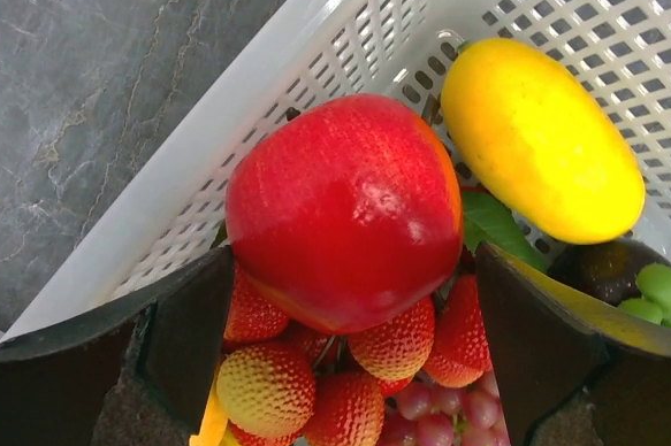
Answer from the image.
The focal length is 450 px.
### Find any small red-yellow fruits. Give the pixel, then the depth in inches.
column 365, row 343, 7.0 inches

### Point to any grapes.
column 427, row 429

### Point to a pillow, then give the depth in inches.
no pillow visible

